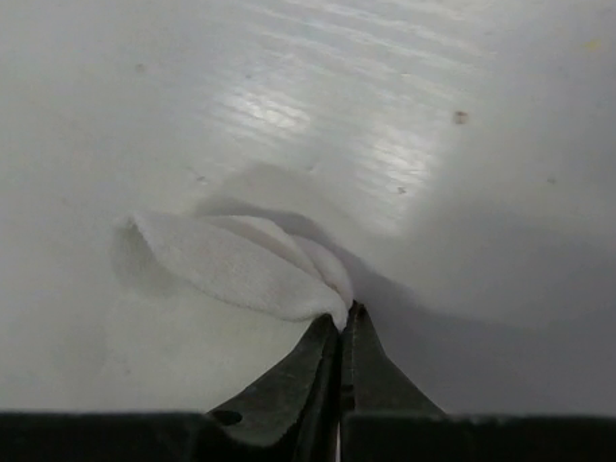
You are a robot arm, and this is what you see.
<question>Need depth of the sock seen at (239,264) from the camera.
A) 13.9 cm B) 7.0 cm C) 3.5 cm</question>
<answer>A</answer>
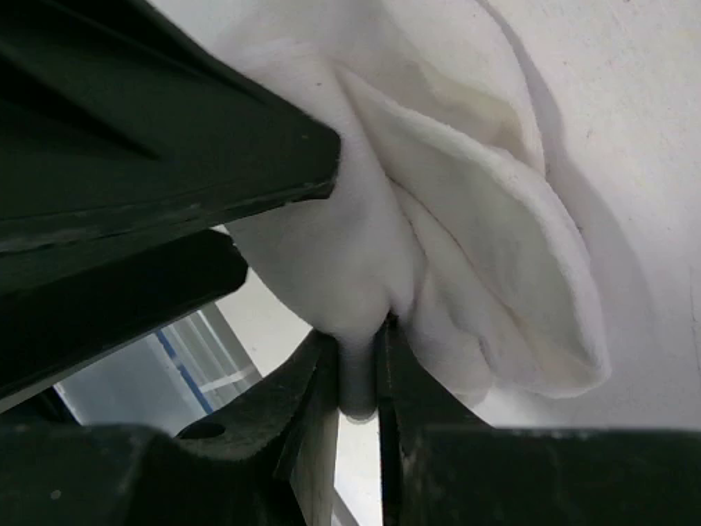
<question>Need depth of the plain white sock seen at (480,205) from the camera.
A) 23.9 cm B) 11.6 cm</question>
<answer>B</answer>
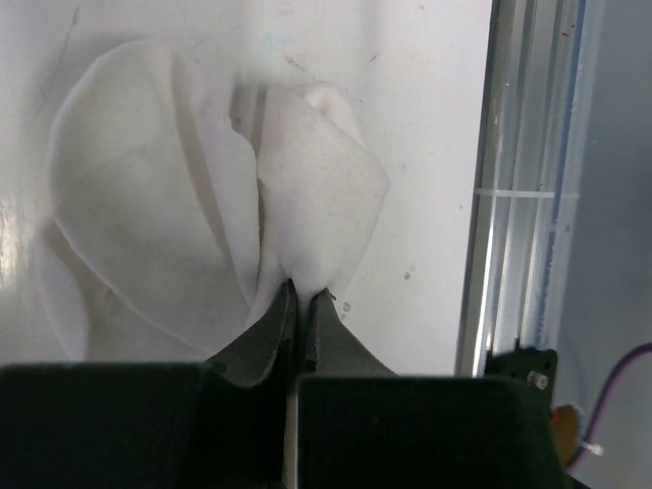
<question>Need depth of the sock seen at (311,193) from the camera.
A) 7.7 cm B) 12.9 cm C) 4.6 cm D) 21.5 cm</question>
<answer>B</answer>
